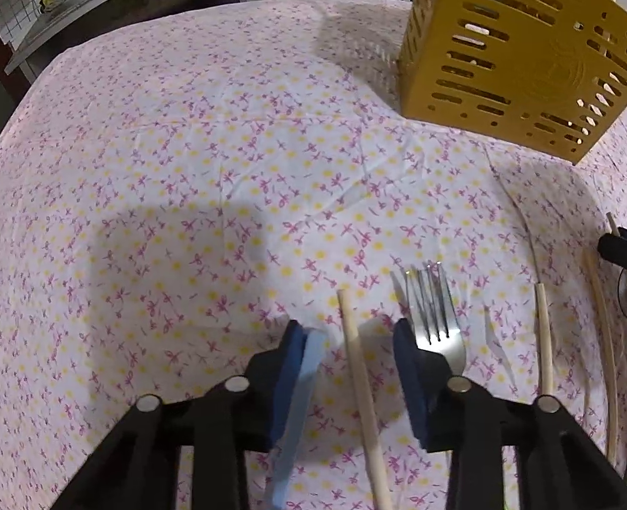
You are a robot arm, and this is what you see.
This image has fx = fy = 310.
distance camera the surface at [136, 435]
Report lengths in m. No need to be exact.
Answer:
0.06 m
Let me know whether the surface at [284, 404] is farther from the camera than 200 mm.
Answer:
no
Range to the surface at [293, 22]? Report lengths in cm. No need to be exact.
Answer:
22 cm
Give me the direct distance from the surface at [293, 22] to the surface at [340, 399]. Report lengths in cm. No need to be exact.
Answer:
29 cm
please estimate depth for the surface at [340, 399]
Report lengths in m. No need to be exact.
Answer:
0.12 m
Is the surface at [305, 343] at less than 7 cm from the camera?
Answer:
no
